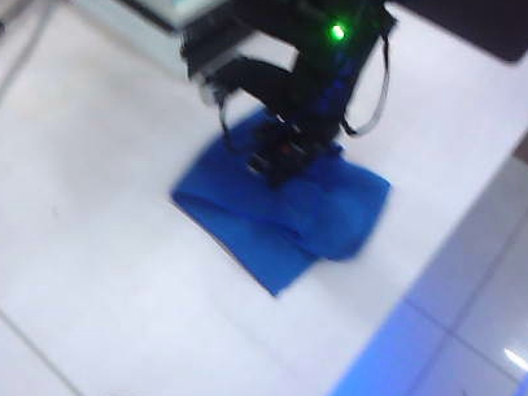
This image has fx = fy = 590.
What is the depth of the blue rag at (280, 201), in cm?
60.6
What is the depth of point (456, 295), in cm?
141.3
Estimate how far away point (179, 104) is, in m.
0.666
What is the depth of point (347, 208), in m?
0.569
